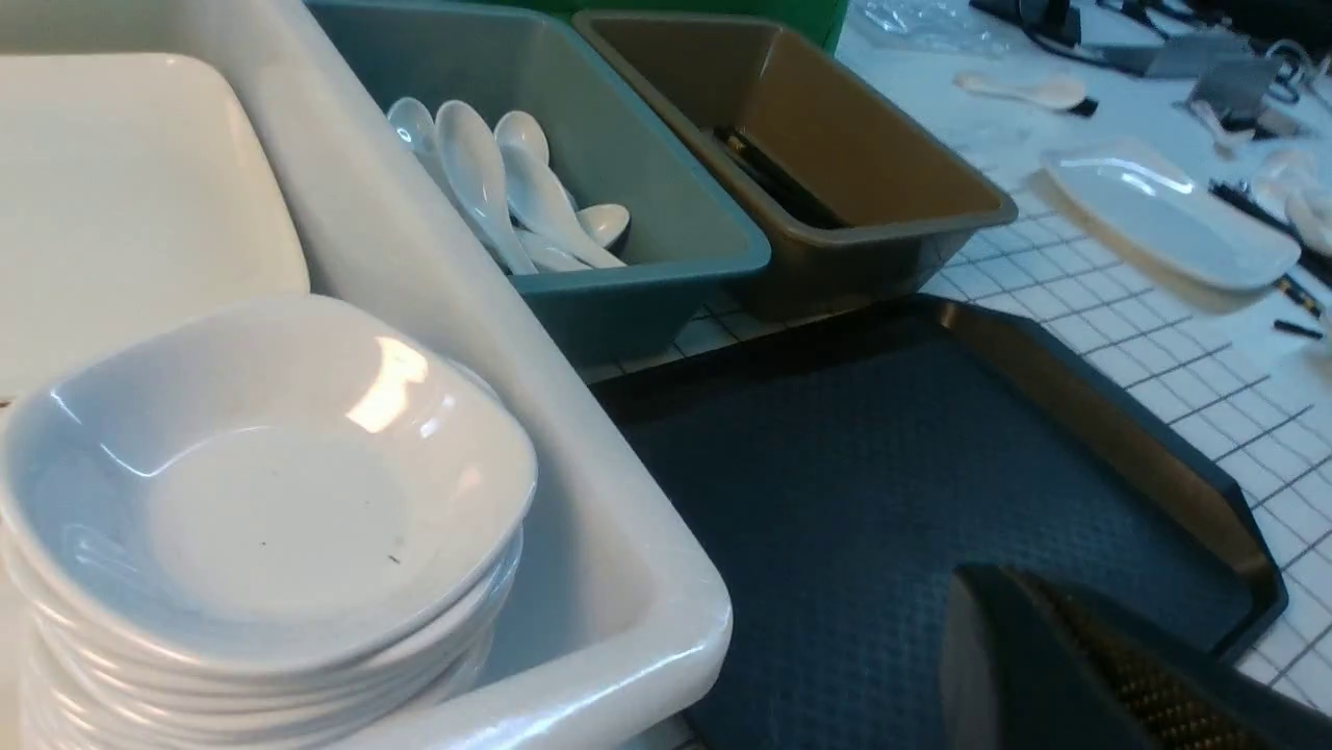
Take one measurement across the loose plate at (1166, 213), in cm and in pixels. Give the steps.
Physical span ≈ 23.7 cm
Edge pixels: (1060, 148), (1271, 281)
Apparent span = √((1271 - 1060)² + (281 - 148)²) = 249 px
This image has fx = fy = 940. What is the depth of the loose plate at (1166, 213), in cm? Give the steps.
Depth = focal length × physical span / apparent span = 940 × 23.7 / 249 = 89.5 cm
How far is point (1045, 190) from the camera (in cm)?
93.8
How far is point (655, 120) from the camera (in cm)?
60.8
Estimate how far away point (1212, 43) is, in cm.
130.9
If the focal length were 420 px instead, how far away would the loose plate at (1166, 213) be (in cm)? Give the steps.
Depth = focal length × physical span / apparent span = 420 × 23.7 / 249 = 40.0 cm
